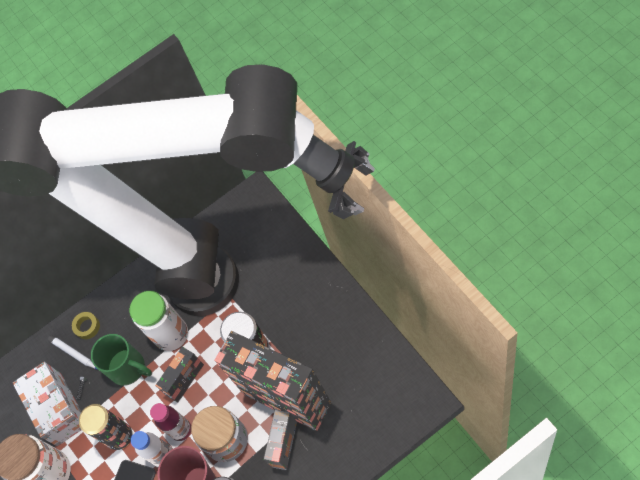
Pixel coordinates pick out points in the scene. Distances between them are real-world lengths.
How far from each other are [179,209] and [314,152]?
932mm

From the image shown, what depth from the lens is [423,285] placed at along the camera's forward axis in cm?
176.1

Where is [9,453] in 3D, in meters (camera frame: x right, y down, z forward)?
(-0.531, 0.365, 1.623)

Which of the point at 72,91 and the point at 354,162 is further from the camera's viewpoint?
the point at 72,91

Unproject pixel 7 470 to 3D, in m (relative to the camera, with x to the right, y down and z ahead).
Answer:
(-0.531, 0.391, 1.611)

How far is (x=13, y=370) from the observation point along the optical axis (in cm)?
184.5

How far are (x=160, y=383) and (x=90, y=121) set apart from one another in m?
0.561

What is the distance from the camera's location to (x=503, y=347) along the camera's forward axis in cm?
153.9

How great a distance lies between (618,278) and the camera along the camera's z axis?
8.444 feet

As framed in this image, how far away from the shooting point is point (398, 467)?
245.6 centimetres

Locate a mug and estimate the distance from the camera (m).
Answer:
(114, 356), 1.819 m

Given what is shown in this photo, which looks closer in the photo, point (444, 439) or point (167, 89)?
point (167, 89)

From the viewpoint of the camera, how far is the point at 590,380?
2.472 m

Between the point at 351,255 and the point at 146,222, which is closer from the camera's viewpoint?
the point at 146,222

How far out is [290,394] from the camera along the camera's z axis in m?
1.511

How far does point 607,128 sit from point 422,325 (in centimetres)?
108.7

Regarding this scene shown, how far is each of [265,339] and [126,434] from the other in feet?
0.995

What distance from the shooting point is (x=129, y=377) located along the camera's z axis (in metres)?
1.767
